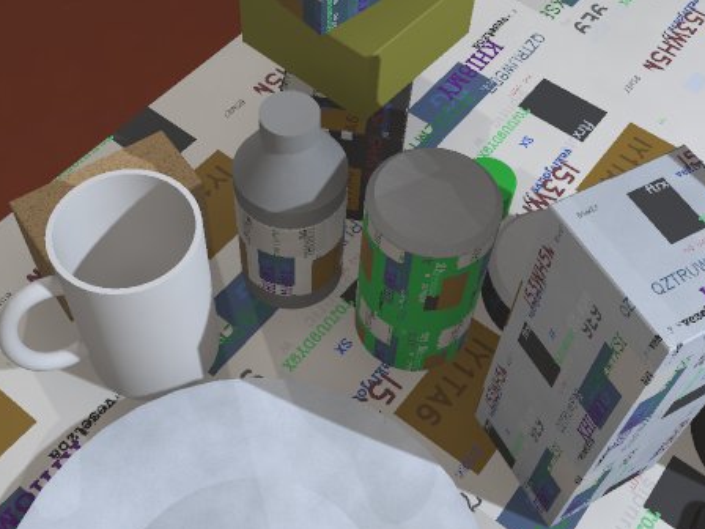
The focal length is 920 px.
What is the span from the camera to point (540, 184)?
59.5 centimetres

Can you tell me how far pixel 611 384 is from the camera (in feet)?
1.17

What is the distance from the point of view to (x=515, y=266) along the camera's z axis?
1.696ft

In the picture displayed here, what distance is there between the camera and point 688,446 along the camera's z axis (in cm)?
50.0

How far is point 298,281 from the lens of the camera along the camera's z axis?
0.51m

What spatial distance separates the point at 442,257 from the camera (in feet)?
1.37

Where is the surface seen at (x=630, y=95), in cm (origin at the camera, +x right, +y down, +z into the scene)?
(19.7, -12.0, 64.4)

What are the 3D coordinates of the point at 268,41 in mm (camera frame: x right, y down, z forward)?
(-48, -128, 522)

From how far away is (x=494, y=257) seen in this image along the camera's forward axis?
0.52 metres

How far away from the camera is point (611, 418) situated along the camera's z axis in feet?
1.21

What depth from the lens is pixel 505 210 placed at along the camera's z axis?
0.57m
